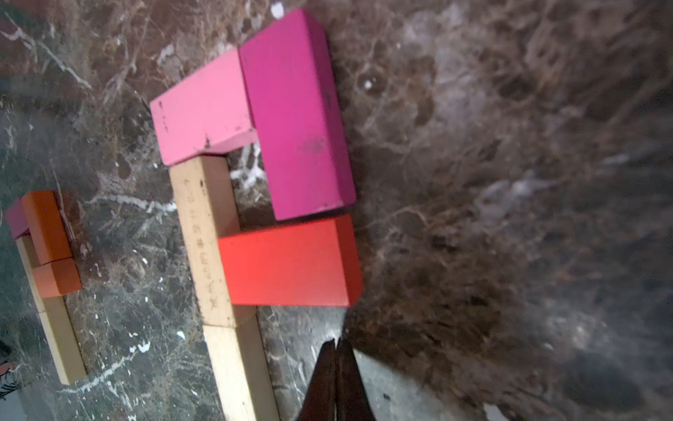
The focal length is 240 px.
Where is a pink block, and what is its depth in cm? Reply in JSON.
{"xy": [286, 63], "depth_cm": 7.8}
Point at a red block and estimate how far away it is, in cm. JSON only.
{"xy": [291, 265], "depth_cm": 8.8}
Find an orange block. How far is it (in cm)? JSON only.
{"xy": [57, 276], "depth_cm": 21.1}
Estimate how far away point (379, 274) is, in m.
0.090
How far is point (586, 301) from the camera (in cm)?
6.5
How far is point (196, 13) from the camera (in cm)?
11.1
